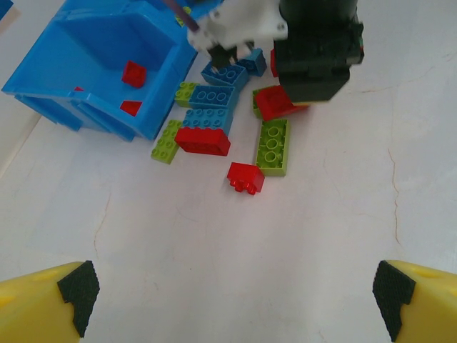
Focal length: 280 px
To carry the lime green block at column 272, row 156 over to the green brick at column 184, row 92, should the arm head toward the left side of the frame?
Yes.
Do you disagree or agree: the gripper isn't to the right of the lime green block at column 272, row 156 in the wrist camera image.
Agree.
